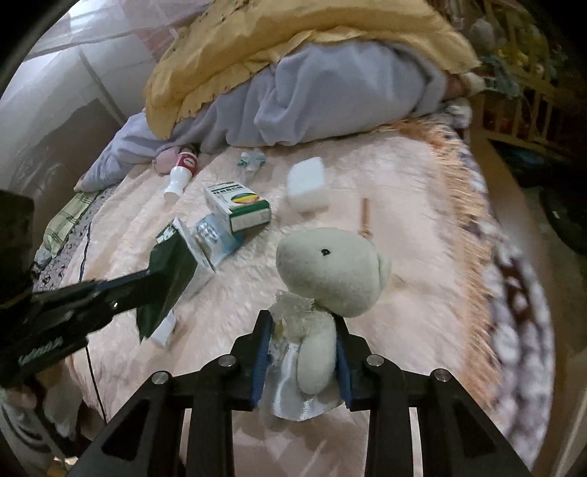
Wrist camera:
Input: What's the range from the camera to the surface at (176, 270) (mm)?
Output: About 135 millimetres.
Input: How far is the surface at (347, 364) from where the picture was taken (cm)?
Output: About 7.7 centimetres.
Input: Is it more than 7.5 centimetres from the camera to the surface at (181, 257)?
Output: Yes.
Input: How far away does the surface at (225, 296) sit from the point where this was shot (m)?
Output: About 0.231 metres.
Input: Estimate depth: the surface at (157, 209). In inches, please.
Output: About 16.2 inches.
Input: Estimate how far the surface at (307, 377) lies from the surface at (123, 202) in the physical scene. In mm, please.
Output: About 743 millimetres.
